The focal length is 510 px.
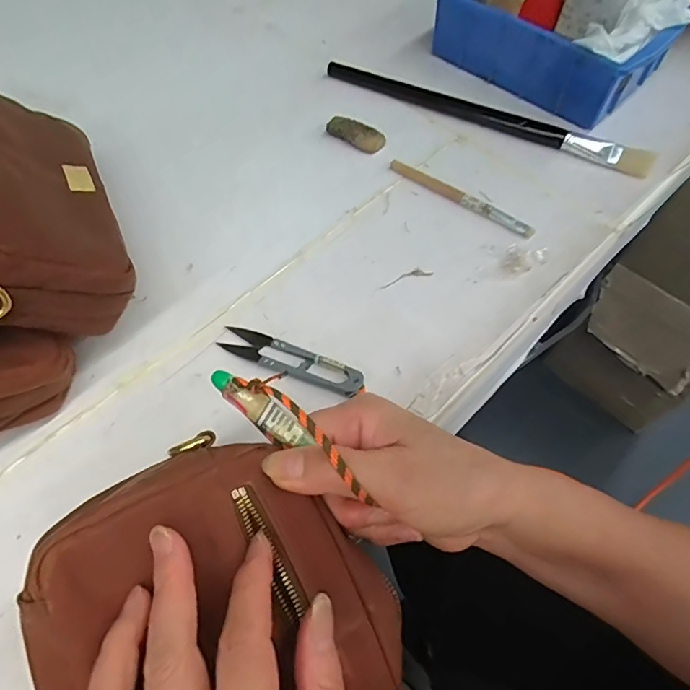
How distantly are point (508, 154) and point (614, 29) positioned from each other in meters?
0.140

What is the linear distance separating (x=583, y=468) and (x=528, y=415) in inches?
7.82

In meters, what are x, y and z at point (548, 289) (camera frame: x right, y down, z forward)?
(0.146, -0.040, 0.366)

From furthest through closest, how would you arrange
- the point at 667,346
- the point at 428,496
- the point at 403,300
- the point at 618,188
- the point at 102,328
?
the point at 667,346, the point at 618,188, the point at 403,300, the point at 102,328, the point at 428,496

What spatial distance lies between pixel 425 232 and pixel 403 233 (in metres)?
0.017

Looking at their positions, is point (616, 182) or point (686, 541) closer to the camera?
point (686, 541)

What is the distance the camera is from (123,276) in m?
0.302

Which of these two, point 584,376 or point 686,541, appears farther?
point 584,376

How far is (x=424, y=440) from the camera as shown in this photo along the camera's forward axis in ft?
0.778

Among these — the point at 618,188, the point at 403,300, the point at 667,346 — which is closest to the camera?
the point at 403,300

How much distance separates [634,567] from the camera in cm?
25.7

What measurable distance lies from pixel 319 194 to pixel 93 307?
20.3 cm

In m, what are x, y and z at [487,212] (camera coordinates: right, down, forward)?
(0.112, -0.104, 0.401)

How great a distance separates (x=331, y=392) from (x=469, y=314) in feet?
0.363

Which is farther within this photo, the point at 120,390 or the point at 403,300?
the point at 403,300

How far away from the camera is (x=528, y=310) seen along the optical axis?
0.355 meters

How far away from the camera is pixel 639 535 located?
0.263 metres

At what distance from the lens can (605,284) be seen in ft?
2.899

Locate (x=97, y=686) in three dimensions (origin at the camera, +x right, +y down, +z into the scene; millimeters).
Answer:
(-87, 119, 179)

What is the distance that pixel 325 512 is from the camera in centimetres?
23.7

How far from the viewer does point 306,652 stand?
7.73 inches

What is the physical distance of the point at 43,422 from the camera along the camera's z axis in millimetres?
314

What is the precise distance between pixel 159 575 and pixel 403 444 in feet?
0.374
